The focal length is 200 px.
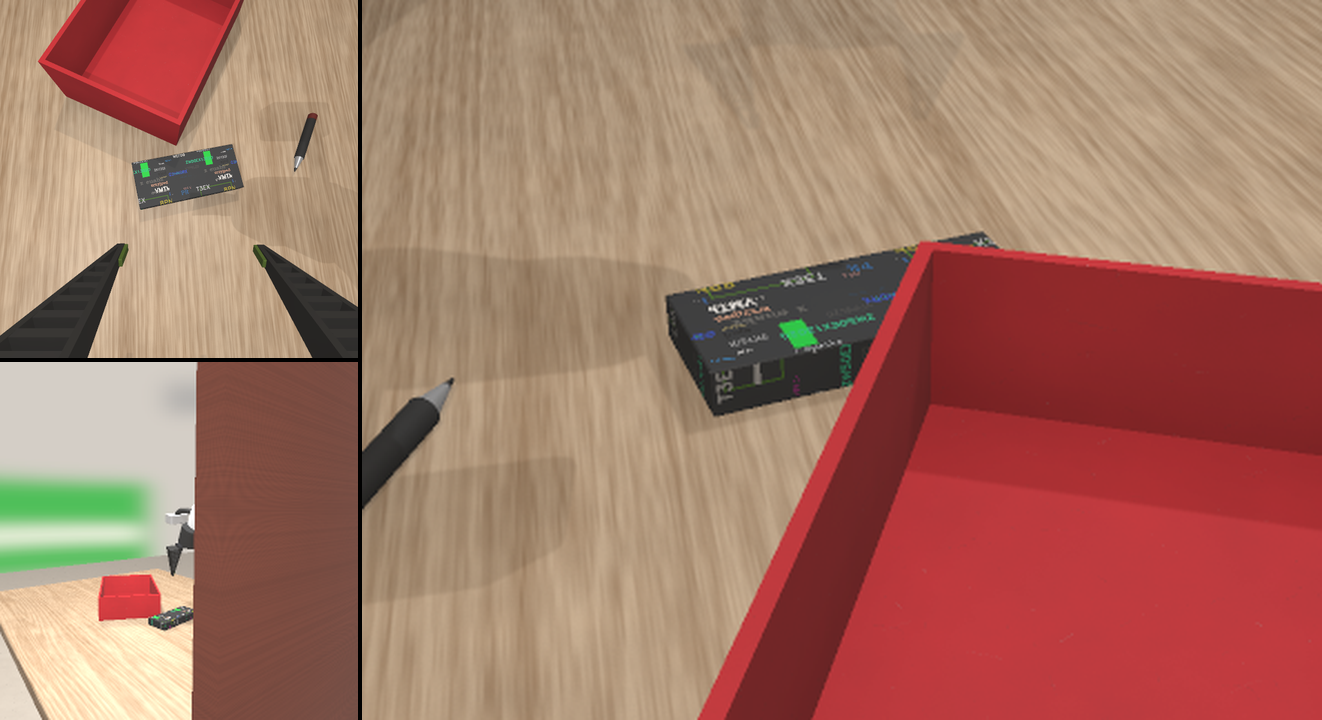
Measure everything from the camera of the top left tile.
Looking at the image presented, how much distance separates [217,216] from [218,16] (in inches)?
13.79

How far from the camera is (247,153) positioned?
31.6 centimetres

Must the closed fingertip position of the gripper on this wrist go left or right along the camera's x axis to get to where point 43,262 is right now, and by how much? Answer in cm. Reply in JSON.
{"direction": "left", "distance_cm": 18.7}

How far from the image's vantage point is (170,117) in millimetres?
240

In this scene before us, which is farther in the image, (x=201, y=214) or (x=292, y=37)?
(x=292, y=37)

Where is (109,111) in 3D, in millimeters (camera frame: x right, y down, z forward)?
(-103, -99, 293)

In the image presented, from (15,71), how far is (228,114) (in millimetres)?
340

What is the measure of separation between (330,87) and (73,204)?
463mm

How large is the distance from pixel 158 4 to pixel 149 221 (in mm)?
371

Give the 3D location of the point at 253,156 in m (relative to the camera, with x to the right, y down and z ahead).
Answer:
(0.117, -0.035, 0.316)

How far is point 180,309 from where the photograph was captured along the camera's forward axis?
0.268 m

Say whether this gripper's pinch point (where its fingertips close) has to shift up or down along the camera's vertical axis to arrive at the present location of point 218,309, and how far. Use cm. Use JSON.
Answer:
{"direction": "down", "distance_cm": 13.3}

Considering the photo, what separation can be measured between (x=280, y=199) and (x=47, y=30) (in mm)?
462

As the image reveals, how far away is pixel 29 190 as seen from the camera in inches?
11.03

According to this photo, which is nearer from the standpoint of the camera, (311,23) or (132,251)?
(132,251)

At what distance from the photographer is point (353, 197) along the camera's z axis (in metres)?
0.316

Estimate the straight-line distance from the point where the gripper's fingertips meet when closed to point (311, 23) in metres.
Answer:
0.479

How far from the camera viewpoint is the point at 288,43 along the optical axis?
0.361 meters

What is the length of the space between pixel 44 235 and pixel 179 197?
7.44 inches

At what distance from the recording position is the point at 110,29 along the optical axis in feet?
1.093

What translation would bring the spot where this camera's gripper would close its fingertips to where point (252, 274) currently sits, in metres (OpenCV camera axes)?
(0.096, 0.091, 0.157)

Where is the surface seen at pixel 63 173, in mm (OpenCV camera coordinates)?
(-166, -8, 288)

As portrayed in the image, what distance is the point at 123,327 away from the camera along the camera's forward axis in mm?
259

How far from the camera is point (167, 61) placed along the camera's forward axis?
33.2cm

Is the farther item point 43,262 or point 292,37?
point 292,37
